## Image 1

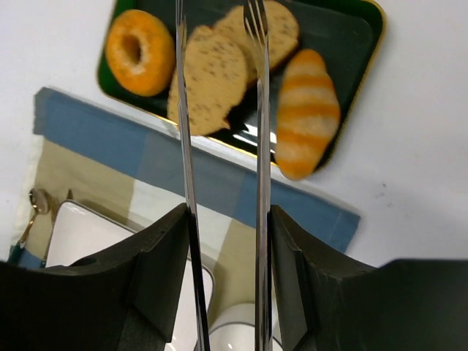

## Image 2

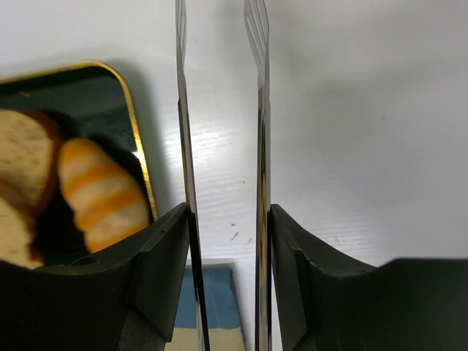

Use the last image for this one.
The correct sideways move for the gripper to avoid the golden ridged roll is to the right.
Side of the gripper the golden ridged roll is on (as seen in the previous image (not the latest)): right
